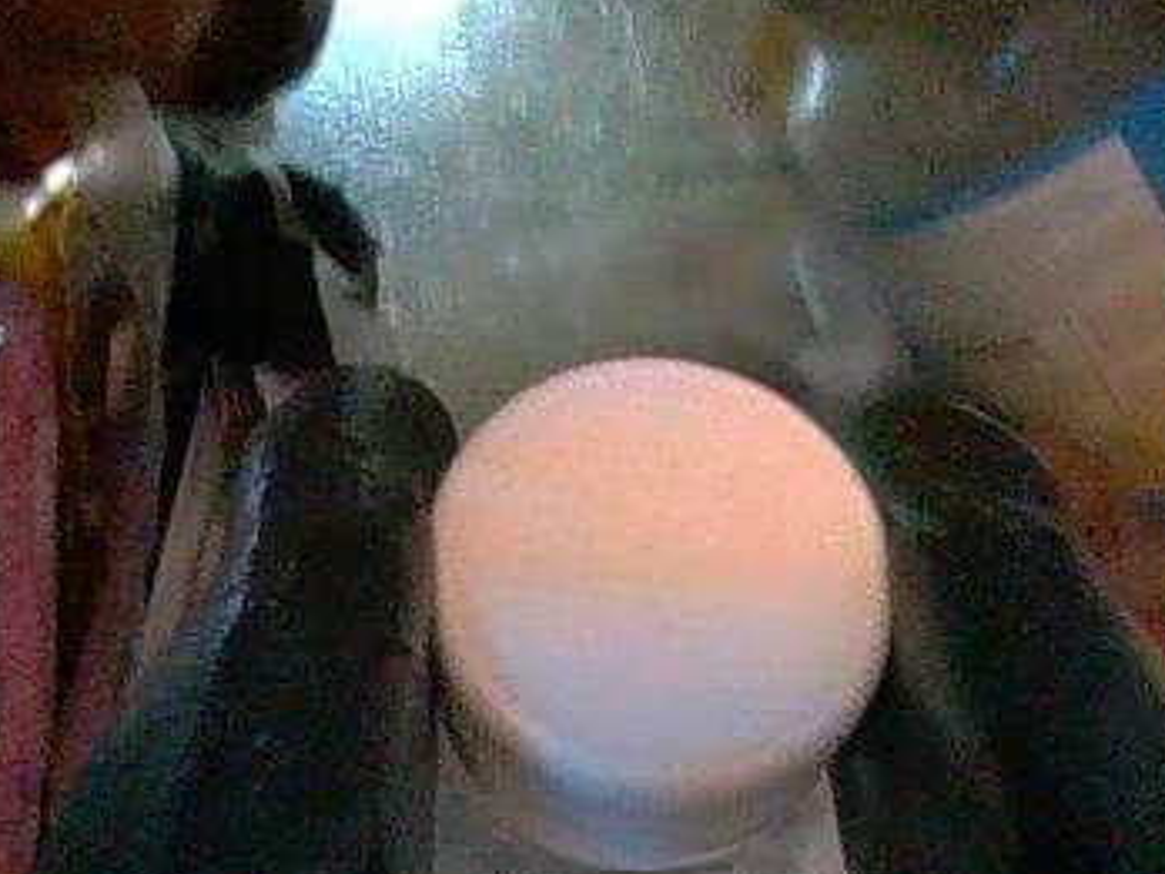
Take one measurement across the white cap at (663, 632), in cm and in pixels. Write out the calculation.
Physical size ≈ 3.1 cm
Edge pixels: (647, 359), (677, 864)
Apparent size = √((677 - 647)² + (864 - 359)²) = 506 px
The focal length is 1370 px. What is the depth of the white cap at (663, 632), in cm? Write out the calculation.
Depth = focal length · physical size / apparent size = 1370 · 3.1 / 506 = 8.4 cm
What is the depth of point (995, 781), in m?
0.065
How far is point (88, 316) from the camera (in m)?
0.316
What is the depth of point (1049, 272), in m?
0.246
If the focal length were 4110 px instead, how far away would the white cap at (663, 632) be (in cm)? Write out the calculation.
Depth = focal length · physical size / apparent size = 4110 · 3.1 / 506 = 25.2 cm
